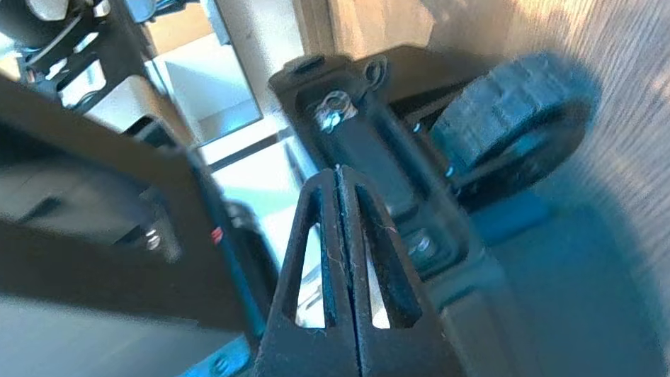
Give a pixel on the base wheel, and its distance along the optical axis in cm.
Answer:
(511,121), 35.5 cm

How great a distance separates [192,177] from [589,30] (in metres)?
0.337

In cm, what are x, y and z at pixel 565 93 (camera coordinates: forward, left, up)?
(35.8, -17.3, 7.1)

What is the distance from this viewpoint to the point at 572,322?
0.379m

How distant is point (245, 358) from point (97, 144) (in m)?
0.169

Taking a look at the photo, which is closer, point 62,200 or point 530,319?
point 62,200

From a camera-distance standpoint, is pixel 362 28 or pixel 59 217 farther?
pixel 362 28

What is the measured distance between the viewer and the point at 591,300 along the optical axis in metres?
0.386

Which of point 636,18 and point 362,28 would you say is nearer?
point 636,18

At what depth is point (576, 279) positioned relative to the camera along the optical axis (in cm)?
38.6

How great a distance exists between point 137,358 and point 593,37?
40.2 cm

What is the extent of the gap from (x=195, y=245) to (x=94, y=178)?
0.078m

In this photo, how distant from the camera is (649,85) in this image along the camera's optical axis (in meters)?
0.349

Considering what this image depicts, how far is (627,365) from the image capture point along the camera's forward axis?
390 mm

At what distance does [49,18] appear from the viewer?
0.437m

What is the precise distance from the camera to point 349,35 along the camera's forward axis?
2.967 feet

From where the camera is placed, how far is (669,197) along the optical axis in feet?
1.223

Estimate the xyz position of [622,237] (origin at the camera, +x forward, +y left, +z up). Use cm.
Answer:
(44.1, -26.6, -4.6)
